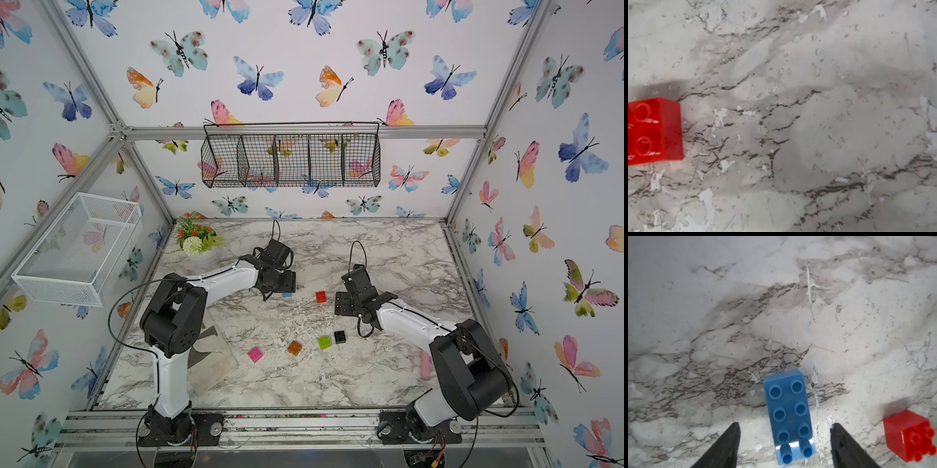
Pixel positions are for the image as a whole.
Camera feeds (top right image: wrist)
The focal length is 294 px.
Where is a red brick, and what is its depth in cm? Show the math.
Pixel: (645, 132)
Endpoints: (640, 100), (647, 163)
Size in the image = √((647 − 640)² + (163 − 100)²) = 63 px
True size ≈ 3.1 cm
Depth = focal length × true size / size in the image = 294 × 3.1 / 63 = 14.5 cm
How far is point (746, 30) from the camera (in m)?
0.171
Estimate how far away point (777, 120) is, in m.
0.162
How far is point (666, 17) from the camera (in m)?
0.181
